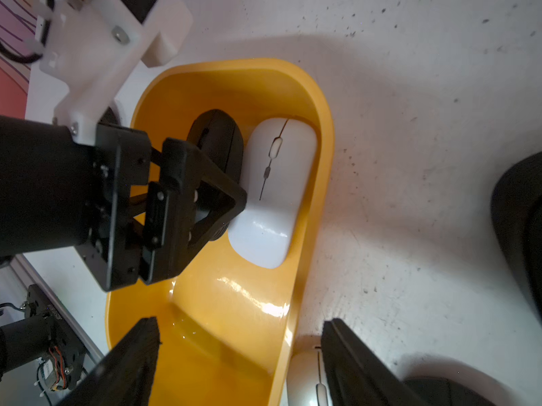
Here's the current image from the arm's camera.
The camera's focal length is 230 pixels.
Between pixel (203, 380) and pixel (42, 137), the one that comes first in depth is pixel (42, 137).
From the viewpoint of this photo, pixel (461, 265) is 15.2 centimetres away.
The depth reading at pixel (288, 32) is 19.8 centimetres.
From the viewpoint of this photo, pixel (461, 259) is 15.3 centimetres away.
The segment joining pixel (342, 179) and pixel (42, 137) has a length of 17.8 centimetres.
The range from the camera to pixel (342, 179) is 17.9 centimetres.
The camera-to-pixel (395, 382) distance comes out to 6.7 centimetres.
